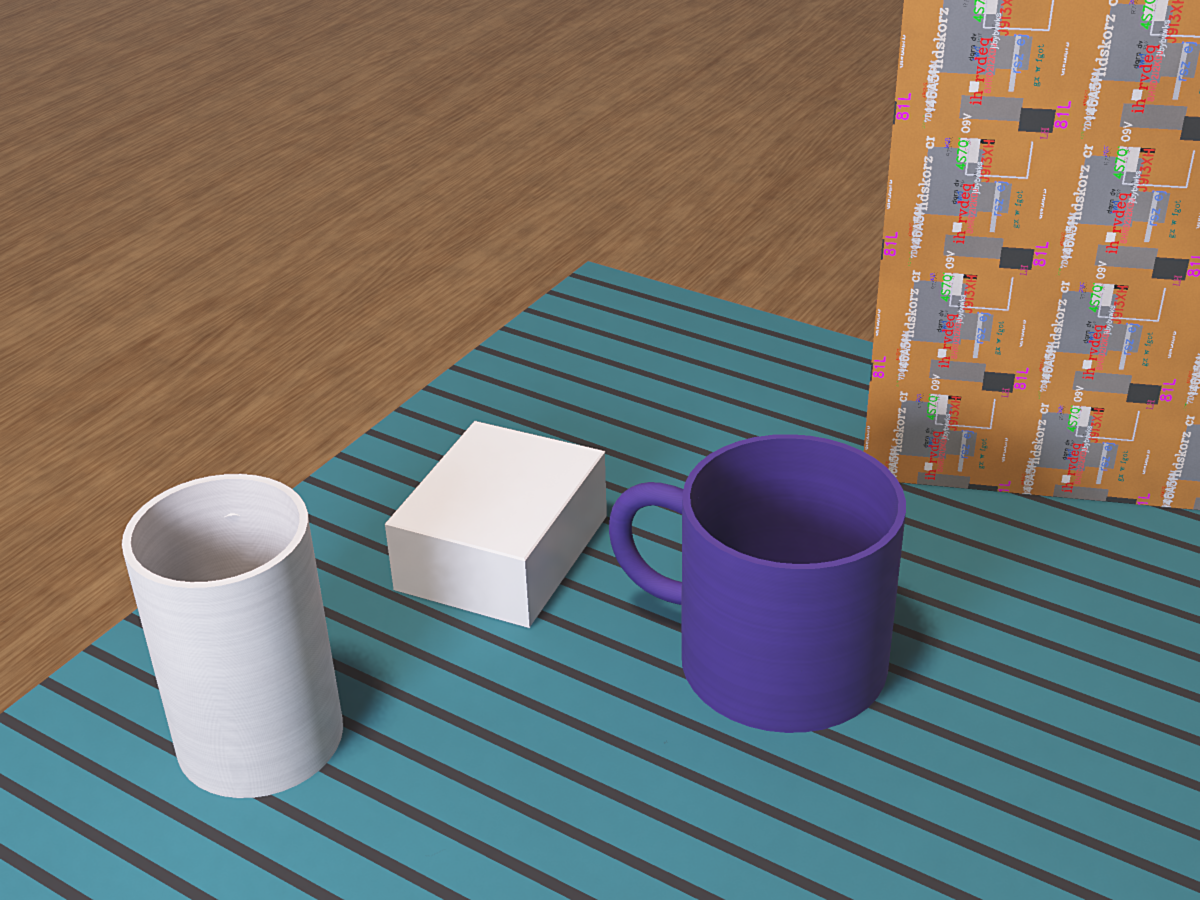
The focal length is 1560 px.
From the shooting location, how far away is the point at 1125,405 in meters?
0.72

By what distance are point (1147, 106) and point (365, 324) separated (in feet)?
6.90

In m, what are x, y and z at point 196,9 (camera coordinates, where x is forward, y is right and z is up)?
(3.935, -1.021, 1.115)

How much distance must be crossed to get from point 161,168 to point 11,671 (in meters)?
1.48

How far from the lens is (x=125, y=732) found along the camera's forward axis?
0.64m

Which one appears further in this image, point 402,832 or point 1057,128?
point 1057,128

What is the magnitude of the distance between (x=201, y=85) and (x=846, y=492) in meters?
3.16

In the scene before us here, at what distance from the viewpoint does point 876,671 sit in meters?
0.63

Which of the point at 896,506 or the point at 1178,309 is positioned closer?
the point at 896,506

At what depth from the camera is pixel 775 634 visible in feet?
1.97

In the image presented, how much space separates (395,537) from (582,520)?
0.09 meters

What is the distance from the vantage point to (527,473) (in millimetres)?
714

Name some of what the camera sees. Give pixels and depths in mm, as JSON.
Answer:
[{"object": "mug", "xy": [770, 613], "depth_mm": 596}]

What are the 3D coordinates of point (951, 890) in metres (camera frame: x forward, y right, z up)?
(0.565, 0.128, -0.160)

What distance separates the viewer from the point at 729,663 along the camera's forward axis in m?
0.62

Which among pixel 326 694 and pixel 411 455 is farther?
pixel 411 455

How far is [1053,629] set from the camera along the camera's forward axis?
677 mm

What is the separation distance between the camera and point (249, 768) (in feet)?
1.97
